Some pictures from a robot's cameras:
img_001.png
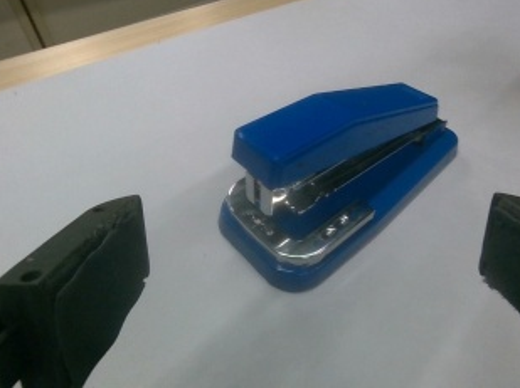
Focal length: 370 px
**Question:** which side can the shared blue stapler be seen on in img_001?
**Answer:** right

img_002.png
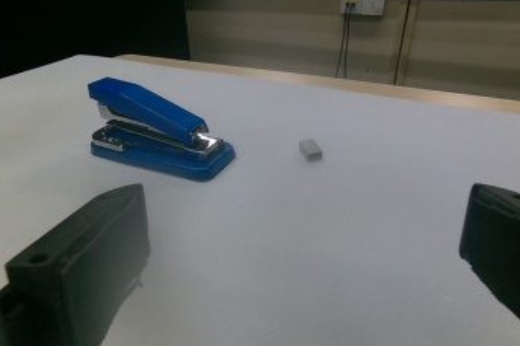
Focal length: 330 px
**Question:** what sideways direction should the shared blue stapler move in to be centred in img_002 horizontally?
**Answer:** right

